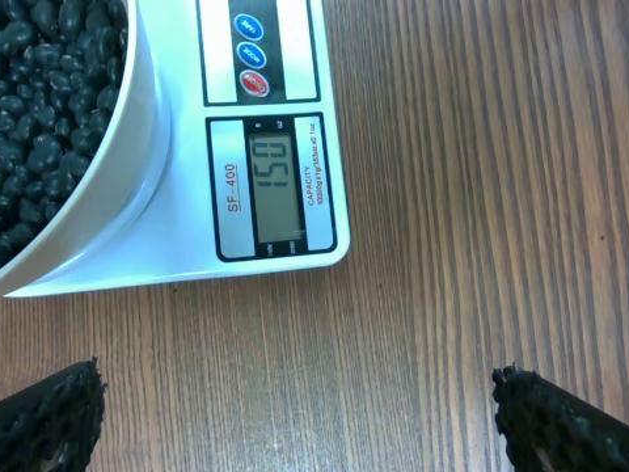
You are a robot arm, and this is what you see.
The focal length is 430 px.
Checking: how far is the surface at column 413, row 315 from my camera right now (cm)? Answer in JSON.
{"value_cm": 21.5}
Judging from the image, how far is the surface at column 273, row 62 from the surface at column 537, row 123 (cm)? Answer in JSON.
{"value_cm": 14.3}
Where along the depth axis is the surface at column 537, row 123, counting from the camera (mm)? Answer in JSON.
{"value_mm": 227}
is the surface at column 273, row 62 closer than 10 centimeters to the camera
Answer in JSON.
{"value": false}
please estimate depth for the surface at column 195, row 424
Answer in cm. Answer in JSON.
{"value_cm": 20.7}
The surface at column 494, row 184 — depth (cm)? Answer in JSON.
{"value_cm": 22.3}
